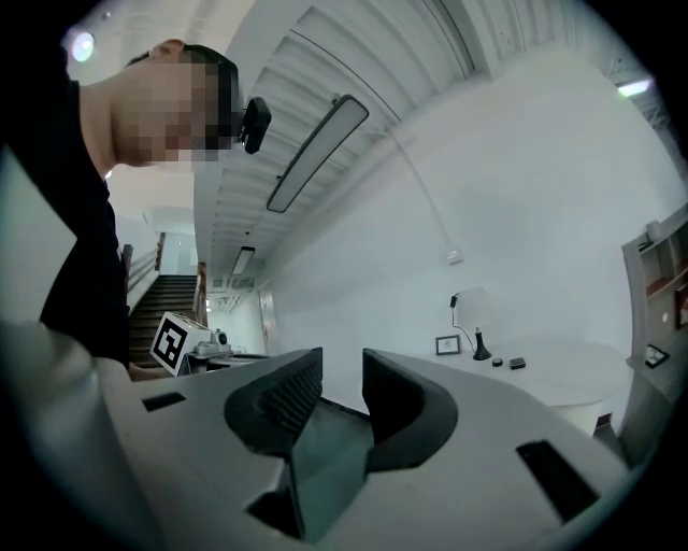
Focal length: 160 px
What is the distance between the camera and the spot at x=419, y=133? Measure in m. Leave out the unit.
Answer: 0.99
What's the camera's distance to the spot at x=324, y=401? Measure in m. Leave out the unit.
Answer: 1.92
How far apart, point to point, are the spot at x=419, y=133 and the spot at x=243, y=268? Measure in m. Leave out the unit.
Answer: 3.47
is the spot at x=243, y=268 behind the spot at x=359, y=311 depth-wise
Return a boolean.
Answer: True
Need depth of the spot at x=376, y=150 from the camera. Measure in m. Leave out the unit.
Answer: 1.30
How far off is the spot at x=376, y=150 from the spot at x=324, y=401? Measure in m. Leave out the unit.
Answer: 3.08
